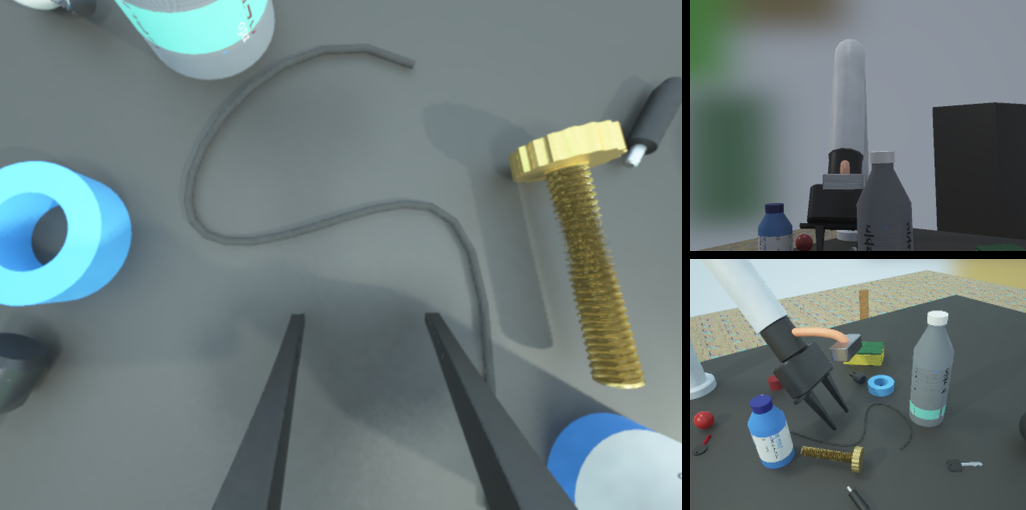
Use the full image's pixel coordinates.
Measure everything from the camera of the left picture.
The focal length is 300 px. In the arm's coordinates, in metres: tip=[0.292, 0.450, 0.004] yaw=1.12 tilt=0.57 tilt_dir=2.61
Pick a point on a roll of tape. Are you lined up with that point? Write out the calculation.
Roll of tape: pixel (13, 223)
Where the gripper would land: (362, 314)
Error right in the picture ≈ -0.149 m
Error up in the picture ≈ 0.041 m
Picture right, in the arm's axes = (cos(yaw), sin(yaw)) = (cos(1.12), sin(1.12)) = (0.436, 0.900)
Picture up, in the arm's axes = (-sin(yaw), cos(yaw)) = (-0.900, 0.436)
Move = error right × picture right + error up × picture up = -0.149 × (0.436, 0.900) + 0.041 × (-0.900, 0.436) = (-0.102, -0.116) m
Goal = tip + move = (0.292, 0.450) + (-0.102, -0.116) = (0.190, 0.334) m
Distance to move = √((-0.102)² + (-0.116)²) = 0.154 m
Lined up (within 0.02 m)? 0.154 ≥ 0.02, so no
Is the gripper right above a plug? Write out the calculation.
Plug: pixel (654, 120)
Where the gripper would land: (362, 314)
Error right in the picture ≈ 0.137 m
Error up in the picture ≈ 0.087 m
Picture right, in the arm's axes = (cos(yaw), sin(yaw)) = (cos(1.12), sin(1.12)) = (0.436, 0.900)
Picture up, in the arm's axes = (-sin(yaw), cos(yaw)) = (-0.900, 0.436)
Move = error right × picture right + error up × picture up = 0.137 × (0.436, 0.900) + 0.087 × (-0.900, 0.436) = (-0.019, 0.161) m
Goal = tip + move = (0.292, 0.450) + (-0.019, 0.161) = (0.273, 0.611) m
Distance to move = √((-0.019)² + 0.161²) = 0.162 m
Lined up (within 0.02 m)? 0.162 ≥ 0.02, so no
